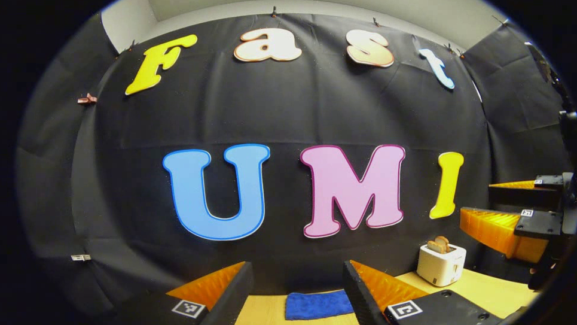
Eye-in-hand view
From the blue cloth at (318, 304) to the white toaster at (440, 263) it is 464 millimetres.
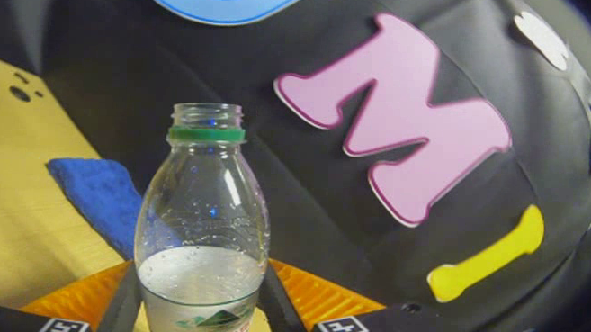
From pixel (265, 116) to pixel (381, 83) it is 236 millimetres.
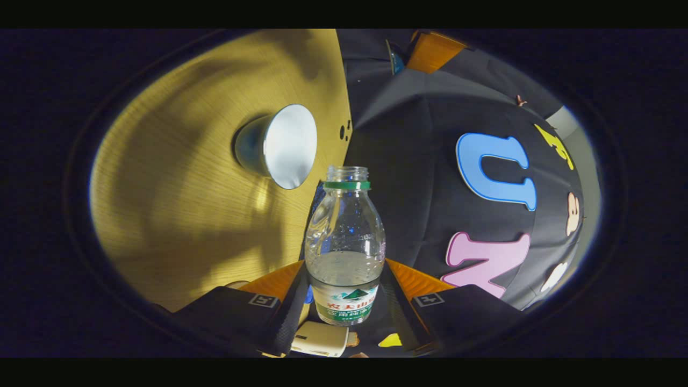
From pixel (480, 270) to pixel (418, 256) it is 207 millimetres.
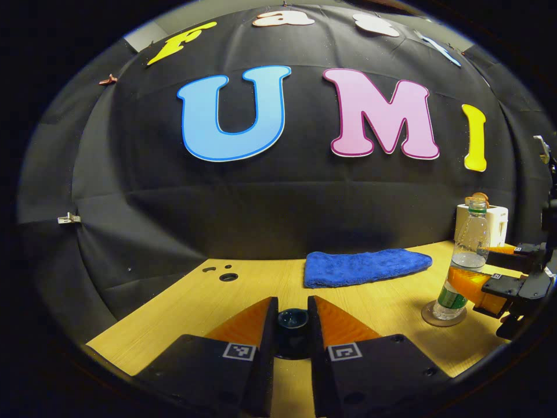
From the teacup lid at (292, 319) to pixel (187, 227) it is 520 millimetres.
